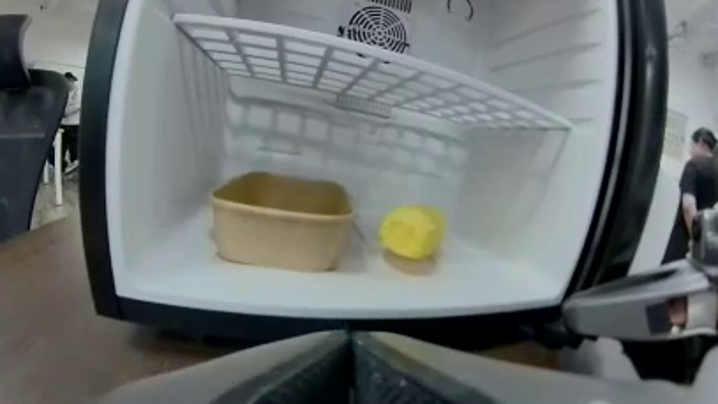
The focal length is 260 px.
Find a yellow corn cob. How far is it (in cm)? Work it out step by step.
Pixel: (411, 231)
Edge pixels: (404, 260), (417, 207)
Size in pixels = sqrt((417 - 404)**2 + (260 - 207)**2) = 55 px
True size ~ 4.8 cm
Depth = focal length * true size / size in pixels = 260 * 4.8 / 55 = 22.7 cm
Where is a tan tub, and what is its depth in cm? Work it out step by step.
Pixel: (279, 219)
Edge pixels: (212, 213), (350, 230)
Size in pixels = sqrt((350 - 212)**2 + (230 - 213)**2) = 139 px
True size ~ 10.2 cm
Depth = focal length * true size / size in pixels = 260 * 10.2 / 139 = 19.1 cm
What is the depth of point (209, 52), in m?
0.20
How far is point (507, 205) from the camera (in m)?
0.30
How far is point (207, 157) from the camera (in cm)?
26.7
